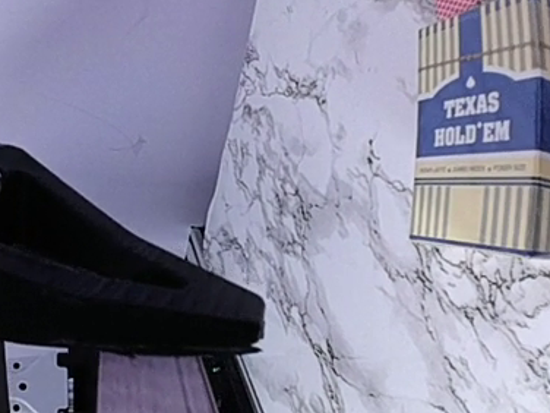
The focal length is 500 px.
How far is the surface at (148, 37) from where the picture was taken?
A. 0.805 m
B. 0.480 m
B
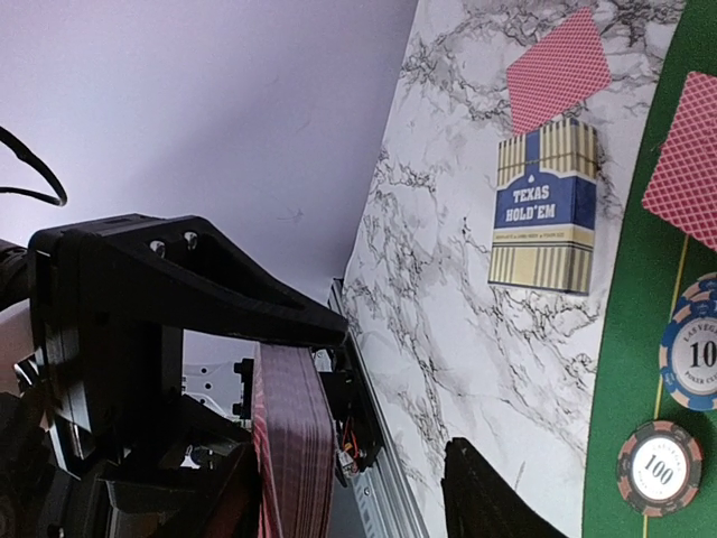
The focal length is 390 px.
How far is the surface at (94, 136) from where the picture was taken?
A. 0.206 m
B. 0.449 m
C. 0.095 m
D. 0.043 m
B
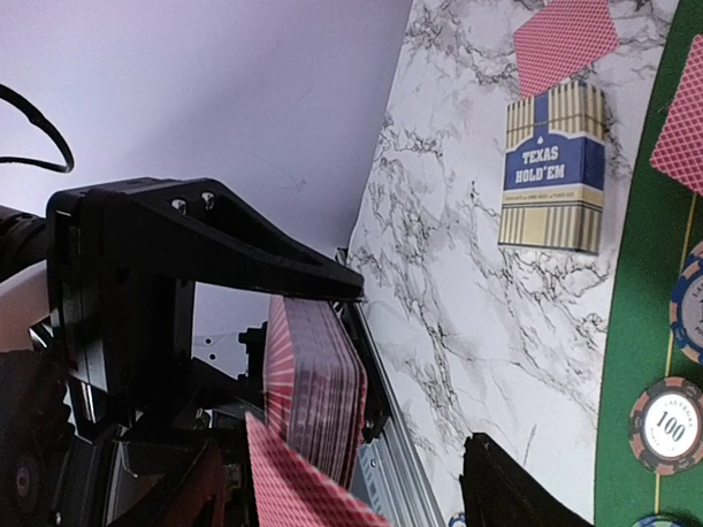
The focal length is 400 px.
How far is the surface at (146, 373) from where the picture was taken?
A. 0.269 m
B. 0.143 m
B
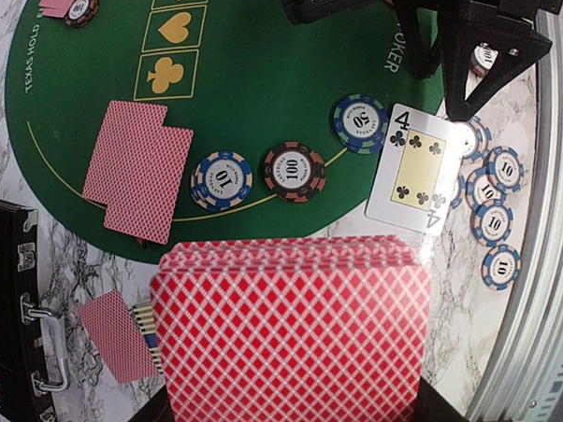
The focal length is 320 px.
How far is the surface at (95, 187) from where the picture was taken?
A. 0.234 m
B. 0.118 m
A
